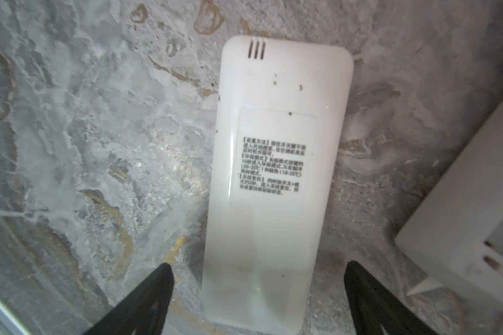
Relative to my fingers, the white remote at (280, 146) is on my right.
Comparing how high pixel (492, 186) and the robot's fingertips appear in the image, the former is higher.
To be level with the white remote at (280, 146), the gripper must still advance 1.1 cm.
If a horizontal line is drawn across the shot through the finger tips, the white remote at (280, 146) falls above it.
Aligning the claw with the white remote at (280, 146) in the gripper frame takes 1.0 cm right and 5.9 cm up.
